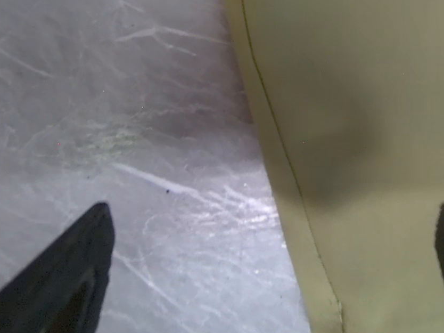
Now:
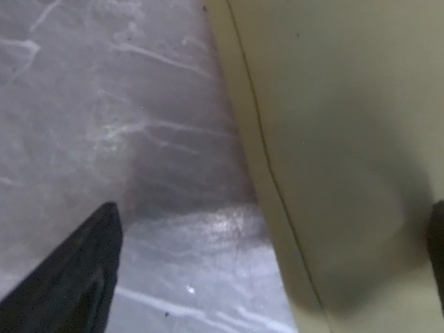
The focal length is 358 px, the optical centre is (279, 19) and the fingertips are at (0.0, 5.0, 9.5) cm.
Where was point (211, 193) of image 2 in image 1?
[206, 88]
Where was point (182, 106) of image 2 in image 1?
[185, 16]
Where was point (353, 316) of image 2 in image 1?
[328, 206]
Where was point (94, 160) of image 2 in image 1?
[113, 58]
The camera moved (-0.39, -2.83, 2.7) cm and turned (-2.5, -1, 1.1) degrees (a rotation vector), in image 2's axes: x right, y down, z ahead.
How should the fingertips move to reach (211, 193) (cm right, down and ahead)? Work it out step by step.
Match in image 1: (206, 88)
Lens distortion: small
With the camera's turn undone = (206, 88) rotated by (2.5, 1, -1.1) degrees = (214, 73)
Parallax in y = 73 - 193 = -120 px
Pixels from centre = 73 - 19 = 54 px
Depth = (focal length × move down - pixels from centre × move ahead) / parallax = (358 × (-2.83) - 54 × 2.7) / (-120) = (-1013.14 - 145.8) / (-120) = -1158.94 / (-120) = 9.7 cm
Right of the camera ≈ -1.8 cm
Down from the camera ≈ 4.4 cm
Offset = (right, down, depth) - fingertips = (-1.8, 4.4, 9.7) - (0.0, 5.0, 9.5) = (-1.8, -0.6, 0.2) cm
Between the fingers? yes
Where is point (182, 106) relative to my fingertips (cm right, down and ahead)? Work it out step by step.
Match in image 1: (185, 16)
Lens distortion: small
With the camera's turn undone = (185, 16) rotated by (2.5, 1, -1.1) degrees = (191, 2)
Parallax in y = 2 - 106 = -104 px
Pixels from centre = 2 - 19 = -17 px
Depth = (focal length × move down - pixels from centre × move ahead) / parallax = (358 × (-2.83) - (-17) × 2.7) / (-104) = (-1013.14 - (-45.9)) / (-104) = -967.24 / (-104) = 9.3 cm
Right of the camera ≈ -2.5 cm
Down from the camera ≈ 2.1 cm
Offset = (right, down, depth) - fingertips = (-2.5, 2.1, 9.3) - (0.0, 5.0, 9.5) = (-2.5, -2.9, -0.2) cm
Between the fingers? no
